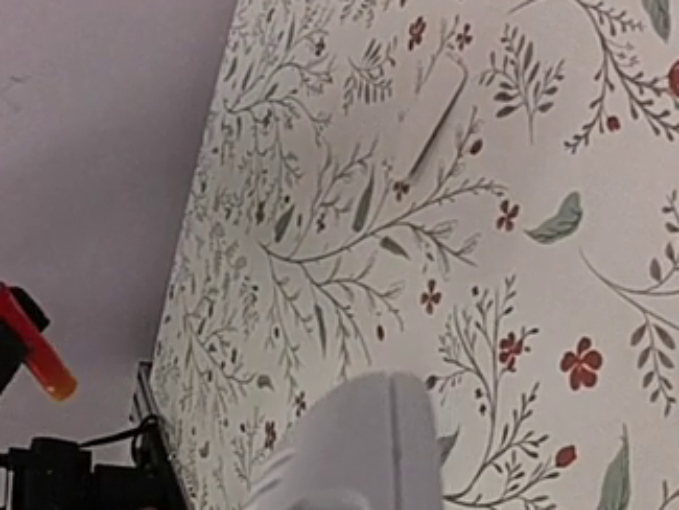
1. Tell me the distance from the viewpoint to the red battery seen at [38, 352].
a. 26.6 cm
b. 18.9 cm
b
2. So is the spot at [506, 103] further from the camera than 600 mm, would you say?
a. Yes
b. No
b
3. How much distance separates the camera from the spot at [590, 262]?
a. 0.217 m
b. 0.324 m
a
